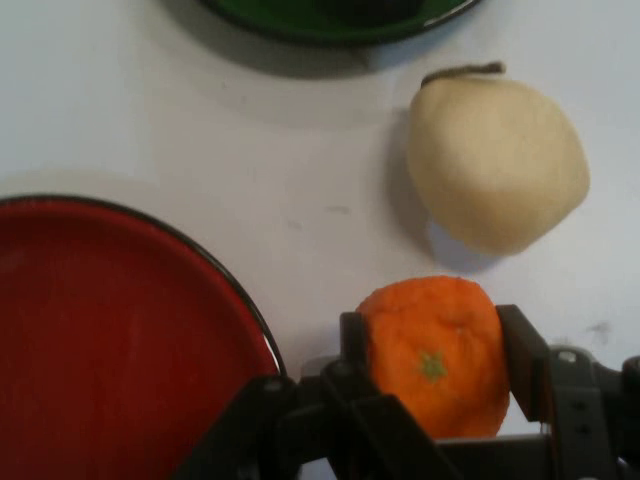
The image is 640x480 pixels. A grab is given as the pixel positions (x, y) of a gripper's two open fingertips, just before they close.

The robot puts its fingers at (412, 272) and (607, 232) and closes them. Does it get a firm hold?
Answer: No

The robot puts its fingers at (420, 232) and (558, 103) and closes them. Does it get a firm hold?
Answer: Yes

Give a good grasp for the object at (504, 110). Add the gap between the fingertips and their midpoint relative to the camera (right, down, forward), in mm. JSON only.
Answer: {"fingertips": [[406, 214], [573, 119]], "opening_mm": 89, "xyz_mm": [78, -33, 280]}

